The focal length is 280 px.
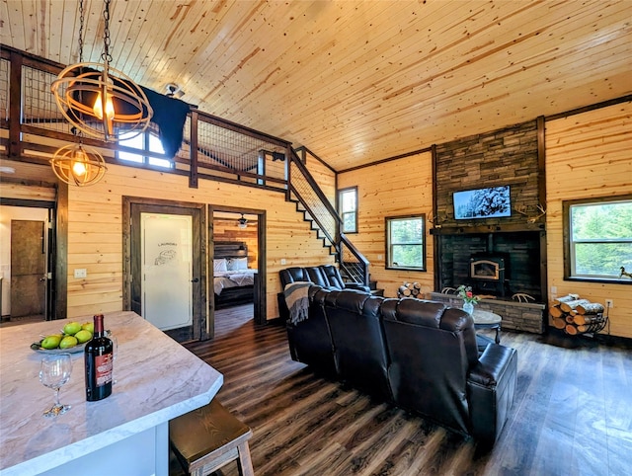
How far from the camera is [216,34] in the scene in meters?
3.60

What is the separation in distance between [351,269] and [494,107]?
14.3ft

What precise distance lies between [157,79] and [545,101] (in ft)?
20.0

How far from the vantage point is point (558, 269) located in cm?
468

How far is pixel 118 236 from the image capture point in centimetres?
388

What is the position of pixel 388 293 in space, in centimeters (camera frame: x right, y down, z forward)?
(174, 134, 680)

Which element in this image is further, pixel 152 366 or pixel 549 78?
pixel 549 78

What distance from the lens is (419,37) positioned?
3.62m

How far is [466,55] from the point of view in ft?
12.6

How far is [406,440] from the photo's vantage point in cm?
218

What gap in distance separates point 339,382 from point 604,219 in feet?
15.6

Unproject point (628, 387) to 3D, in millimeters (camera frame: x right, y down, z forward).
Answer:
(3189, 1526, 2896)

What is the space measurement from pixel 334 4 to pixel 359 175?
438cm

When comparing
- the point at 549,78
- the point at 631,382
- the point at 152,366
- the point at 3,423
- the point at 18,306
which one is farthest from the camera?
the point at 18,306

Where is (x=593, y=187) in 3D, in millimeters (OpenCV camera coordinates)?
(4276, -782, 4367)

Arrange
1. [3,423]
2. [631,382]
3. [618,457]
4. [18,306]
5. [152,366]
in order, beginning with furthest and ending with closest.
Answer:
[18,306]
[631,382]
[618,457]
[152,366]
[3,423]

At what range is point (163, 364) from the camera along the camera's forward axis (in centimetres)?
137

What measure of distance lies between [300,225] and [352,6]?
3829 millimetres

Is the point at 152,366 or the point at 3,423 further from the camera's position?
the point at 152,366

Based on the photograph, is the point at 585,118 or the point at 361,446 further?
the point at 585,118

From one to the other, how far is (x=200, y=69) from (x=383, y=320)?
14.4ft

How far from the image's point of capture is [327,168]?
25.4ft

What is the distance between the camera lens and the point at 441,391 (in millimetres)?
2186
